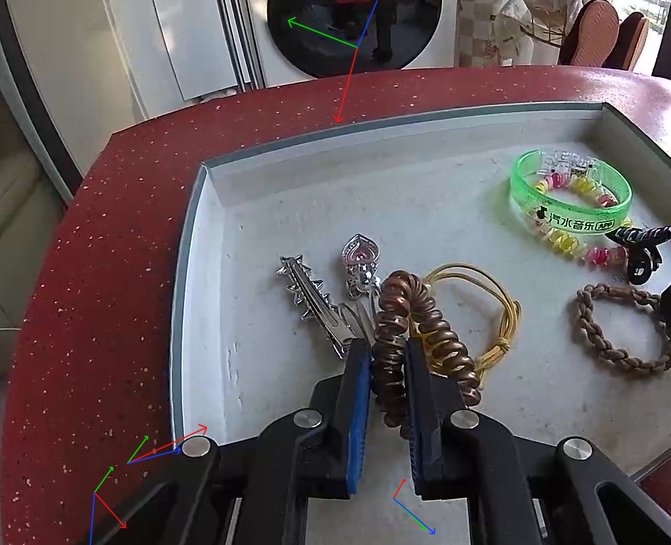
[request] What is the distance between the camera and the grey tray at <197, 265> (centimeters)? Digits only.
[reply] 16.8
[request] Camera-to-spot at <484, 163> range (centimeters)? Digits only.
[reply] 21.0
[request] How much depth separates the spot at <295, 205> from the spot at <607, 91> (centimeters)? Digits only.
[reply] 6.0
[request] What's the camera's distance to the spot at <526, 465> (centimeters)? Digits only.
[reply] 6.2
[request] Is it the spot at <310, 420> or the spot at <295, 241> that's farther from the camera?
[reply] spot at <295, 241>
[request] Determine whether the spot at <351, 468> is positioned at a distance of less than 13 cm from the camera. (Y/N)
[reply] Y
